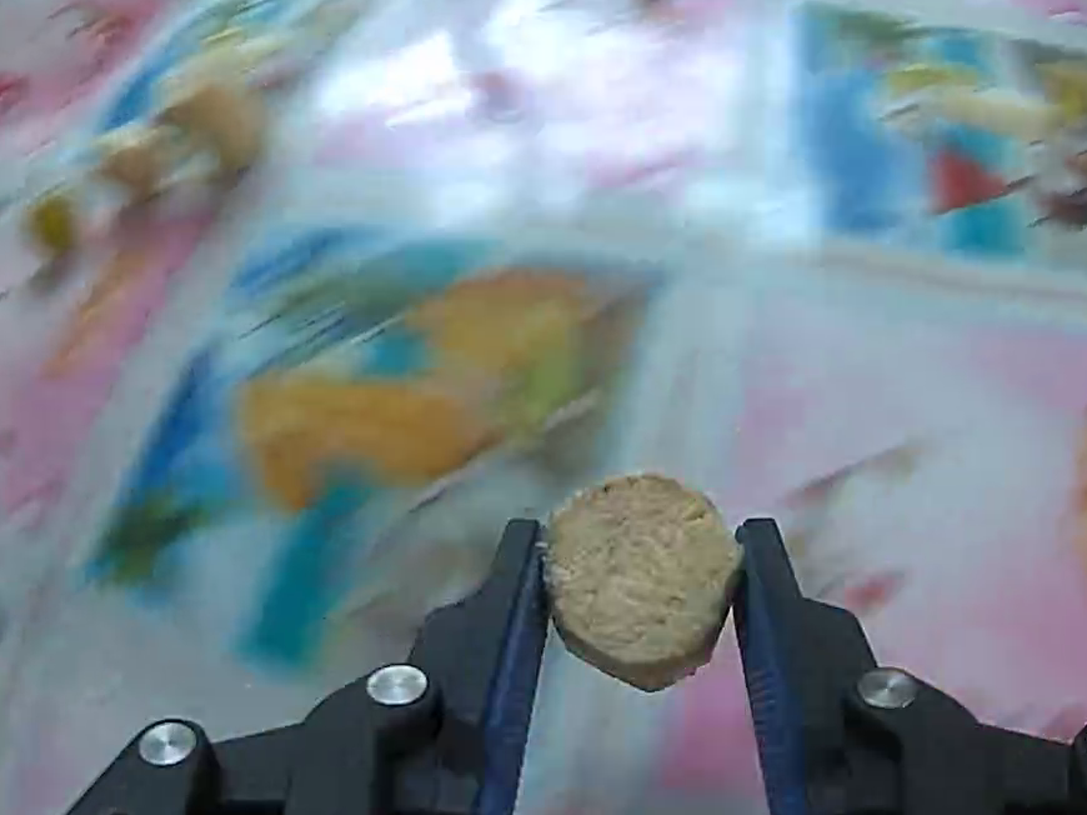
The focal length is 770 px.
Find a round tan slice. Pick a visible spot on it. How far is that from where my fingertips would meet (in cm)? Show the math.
Where the fingertips would meet: pixel (642, 565), depth ≈ 12.9 cm
Round tan slice: pixel (641, 556), depth ≈ 10.5 cm
Forward = object depth - fingertip depth = 10.5 - 12.9 = -2.4 cm
Right of the fingertips ≈ 0.0 cm
Down from the fingertips ≈ -0.8 cm
Distance = √(forward² + right² + down²) = √((-2.4)² + 0.0² + (-0.8)²) = 2.5 cm
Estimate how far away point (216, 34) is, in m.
0.30
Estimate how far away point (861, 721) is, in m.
0.07
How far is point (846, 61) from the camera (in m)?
0.24
